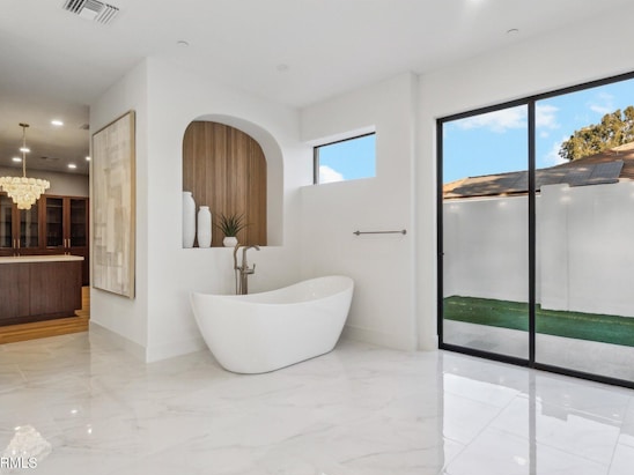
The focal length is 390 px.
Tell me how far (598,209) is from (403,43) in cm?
194

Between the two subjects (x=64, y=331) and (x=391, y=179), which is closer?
(x=391, y=179)

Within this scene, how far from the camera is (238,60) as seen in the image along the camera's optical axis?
11.3ft

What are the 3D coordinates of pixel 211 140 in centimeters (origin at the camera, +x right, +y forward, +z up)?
(-115, 429, 106)

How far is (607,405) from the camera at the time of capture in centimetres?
241

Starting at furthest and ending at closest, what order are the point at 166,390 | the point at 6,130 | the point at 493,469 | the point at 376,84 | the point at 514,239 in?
the point at 6,130 > the point at 376,84 > the point at 514,239 > the point at 166,390 > the point at 493,469

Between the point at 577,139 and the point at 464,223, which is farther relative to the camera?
the point at 464,223

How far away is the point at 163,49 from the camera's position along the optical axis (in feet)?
10.6

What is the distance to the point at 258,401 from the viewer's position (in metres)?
2.52

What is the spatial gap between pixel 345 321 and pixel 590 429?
216cm

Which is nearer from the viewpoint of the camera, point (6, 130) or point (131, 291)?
point (131, 291)

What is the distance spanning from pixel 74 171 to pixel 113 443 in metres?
7.84

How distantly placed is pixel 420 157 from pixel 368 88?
922mm

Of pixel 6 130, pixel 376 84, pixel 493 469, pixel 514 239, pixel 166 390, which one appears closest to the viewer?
pixel 493 469

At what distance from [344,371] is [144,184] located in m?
2.32

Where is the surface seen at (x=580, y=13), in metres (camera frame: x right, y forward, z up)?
(1.83, 2.69, 1.56)

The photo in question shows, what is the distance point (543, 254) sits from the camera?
3.09 m

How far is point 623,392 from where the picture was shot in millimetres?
2604

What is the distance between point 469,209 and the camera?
3.54 metres

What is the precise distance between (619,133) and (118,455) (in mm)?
3693

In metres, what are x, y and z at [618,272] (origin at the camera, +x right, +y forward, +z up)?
(2.15, 2.75, -0.25)

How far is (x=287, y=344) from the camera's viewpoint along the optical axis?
3.12m

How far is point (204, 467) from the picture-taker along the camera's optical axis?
5.87 ft
